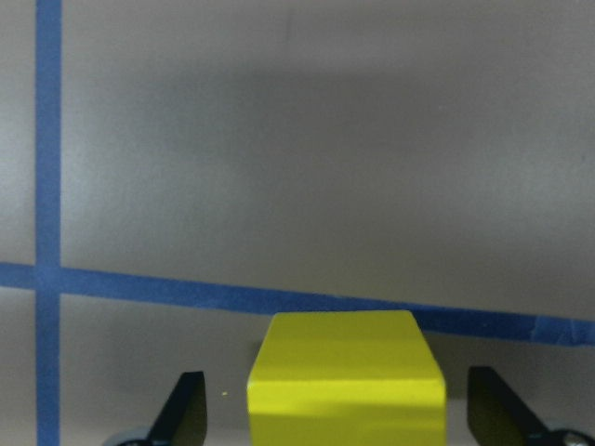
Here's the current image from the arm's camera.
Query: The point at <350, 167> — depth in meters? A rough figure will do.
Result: 0.15
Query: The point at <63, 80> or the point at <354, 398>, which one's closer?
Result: point at <354, 398>
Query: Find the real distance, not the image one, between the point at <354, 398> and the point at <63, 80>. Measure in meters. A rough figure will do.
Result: 0.15
